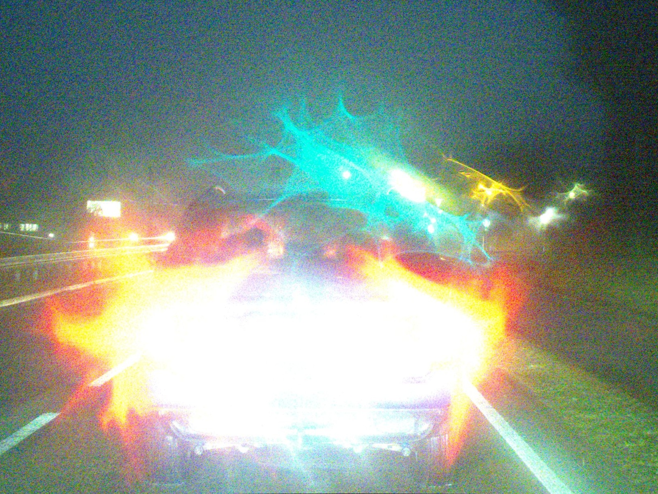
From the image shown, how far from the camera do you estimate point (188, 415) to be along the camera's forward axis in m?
7.25

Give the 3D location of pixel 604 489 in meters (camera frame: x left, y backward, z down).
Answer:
(-1.63, -8.30, 1.42)

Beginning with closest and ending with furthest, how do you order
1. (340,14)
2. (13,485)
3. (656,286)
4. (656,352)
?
(340,14) → (13,485) → (656,352) → (656,286)

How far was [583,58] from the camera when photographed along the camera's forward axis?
48285mm

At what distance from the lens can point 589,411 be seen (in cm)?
1083

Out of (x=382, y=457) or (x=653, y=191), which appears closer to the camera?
(x=382, y=457)

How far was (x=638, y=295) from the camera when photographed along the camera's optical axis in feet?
97.3

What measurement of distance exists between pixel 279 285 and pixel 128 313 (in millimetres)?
792

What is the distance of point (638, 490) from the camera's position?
7904mm

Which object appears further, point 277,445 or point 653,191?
point 653,191

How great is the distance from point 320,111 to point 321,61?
10.2 inches

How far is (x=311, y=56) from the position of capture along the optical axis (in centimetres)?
727

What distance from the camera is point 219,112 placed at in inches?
289

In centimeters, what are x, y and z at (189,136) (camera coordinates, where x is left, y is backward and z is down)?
(71, -719, -56)

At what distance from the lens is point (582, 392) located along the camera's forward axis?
12.2 metres

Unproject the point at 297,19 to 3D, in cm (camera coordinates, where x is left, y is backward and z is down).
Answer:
(16, -717, -115)

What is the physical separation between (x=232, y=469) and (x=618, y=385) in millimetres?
5953

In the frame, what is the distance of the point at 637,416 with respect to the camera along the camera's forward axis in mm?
10658

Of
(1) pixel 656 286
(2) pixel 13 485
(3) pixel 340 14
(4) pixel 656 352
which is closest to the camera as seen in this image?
(3) pixel 340 14

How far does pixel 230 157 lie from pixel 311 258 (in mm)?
665

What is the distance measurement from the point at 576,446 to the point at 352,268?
3.04m

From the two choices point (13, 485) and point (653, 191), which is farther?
point (653, 191)

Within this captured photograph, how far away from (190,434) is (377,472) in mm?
993
